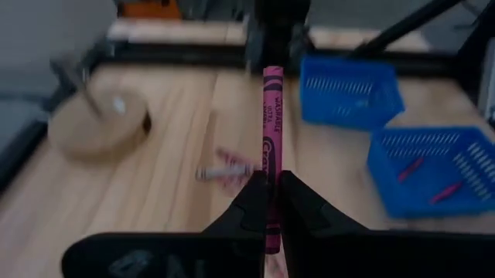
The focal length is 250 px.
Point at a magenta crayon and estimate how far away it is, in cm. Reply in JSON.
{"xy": [272, 72], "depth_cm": 10.7}
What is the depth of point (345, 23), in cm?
234.2
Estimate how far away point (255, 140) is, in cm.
38.9
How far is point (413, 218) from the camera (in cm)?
30.8
